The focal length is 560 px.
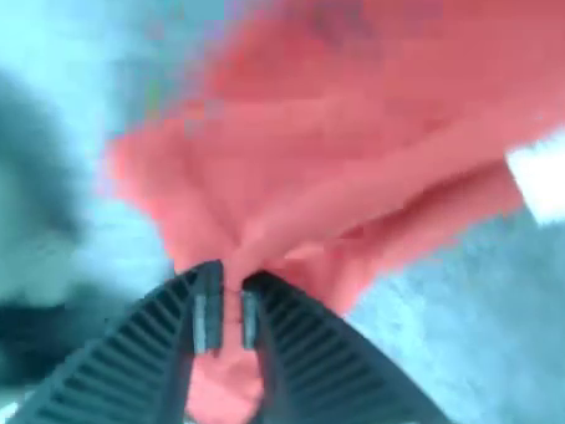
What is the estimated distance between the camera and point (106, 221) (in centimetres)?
19.5

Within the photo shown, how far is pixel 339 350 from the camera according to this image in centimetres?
10.2

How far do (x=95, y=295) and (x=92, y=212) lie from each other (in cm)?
3.1

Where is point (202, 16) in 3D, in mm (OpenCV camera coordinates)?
(-24, -58, 164)

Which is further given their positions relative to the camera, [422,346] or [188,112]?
[422,346]

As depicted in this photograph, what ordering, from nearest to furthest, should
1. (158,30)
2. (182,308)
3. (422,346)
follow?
(182,308), (158,30), (422,346)

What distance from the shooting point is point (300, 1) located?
15.4cm

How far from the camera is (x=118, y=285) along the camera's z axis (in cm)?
20.4

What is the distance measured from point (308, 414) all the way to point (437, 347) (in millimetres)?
158

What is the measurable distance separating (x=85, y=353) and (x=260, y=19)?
0.337ft

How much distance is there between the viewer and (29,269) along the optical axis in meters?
0.19

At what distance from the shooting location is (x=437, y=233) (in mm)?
184

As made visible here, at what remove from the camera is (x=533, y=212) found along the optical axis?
0.662ft

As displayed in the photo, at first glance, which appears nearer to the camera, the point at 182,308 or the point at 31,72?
the point at 182,308

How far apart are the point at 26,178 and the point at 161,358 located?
111 mm

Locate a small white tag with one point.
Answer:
[563,173]

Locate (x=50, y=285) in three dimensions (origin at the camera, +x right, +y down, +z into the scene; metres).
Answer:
(-0.079, 0.025, 0.192)

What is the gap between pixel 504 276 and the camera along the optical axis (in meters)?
0.22
